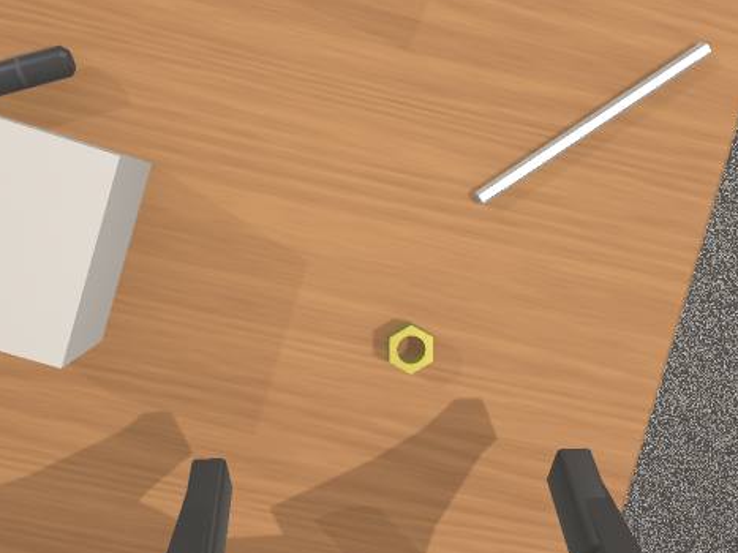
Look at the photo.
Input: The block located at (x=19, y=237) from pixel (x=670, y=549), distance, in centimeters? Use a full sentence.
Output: The 3D distance between the block located at (x=19, y=237) and pixel (x=670, y=549) comes to 138.9 centimeters.
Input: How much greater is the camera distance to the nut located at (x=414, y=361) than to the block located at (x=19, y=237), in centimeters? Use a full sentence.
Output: The depth gap between the block located at (x=19, y=237) and the farther nut located at (x=414, y=361) is 3.0 centimeters.
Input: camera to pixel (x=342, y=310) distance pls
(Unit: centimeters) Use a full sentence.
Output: Measured from the camera, pixel (x=342, y=310) is 14.1 centimeters away.
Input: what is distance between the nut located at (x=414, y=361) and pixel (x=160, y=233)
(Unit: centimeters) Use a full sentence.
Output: The direct distance between the nut located at (x=414, y=361) and pixel (x=160, y=233) works out to 6.3 centimeters.
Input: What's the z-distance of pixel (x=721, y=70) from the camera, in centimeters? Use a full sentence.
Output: Pixel (x=721, y=70) is at a depth of 14.3 centimeters.
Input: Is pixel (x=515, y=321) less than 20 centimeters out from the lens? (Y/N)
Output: Y
